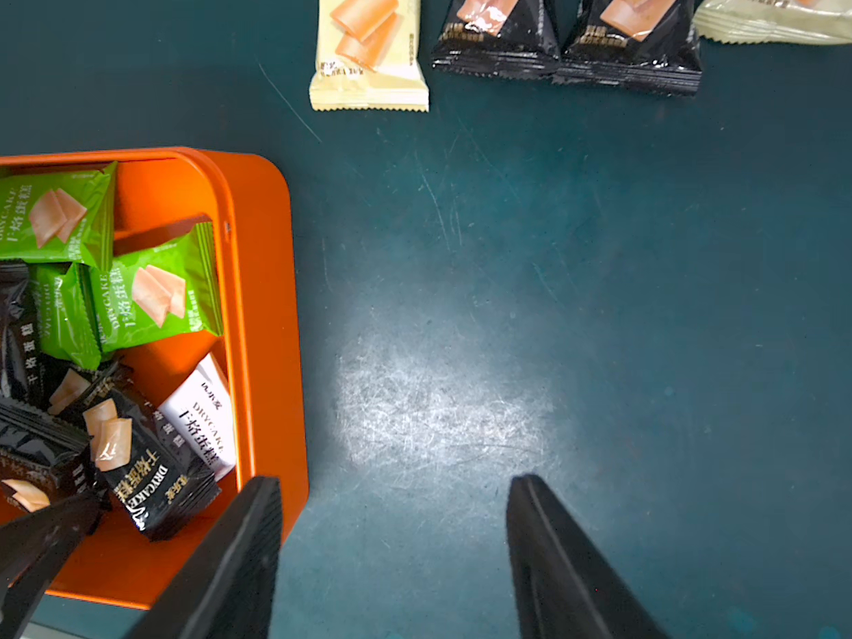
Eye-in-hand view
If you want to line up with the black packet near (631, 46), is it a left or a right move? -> Right, I think.
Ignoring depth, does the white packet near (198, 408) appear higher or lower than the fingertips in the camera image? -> The white packet near (198, 408) is higher in the camera image.
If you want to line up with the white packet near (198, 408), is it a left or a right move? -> Left, I think.
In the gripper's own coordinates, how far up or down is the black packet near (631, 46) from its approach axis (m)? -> Move 0.075 m up.
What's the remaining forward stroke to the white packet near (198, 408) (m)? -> 0.113 m forward.
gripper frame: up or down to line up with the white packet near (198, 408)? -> It's down in the gripper's frame.
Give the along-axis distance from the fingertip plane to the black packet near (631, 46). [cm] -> Roughly 13.1 cm.
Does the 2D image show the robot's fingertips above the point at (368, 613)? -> Yes.
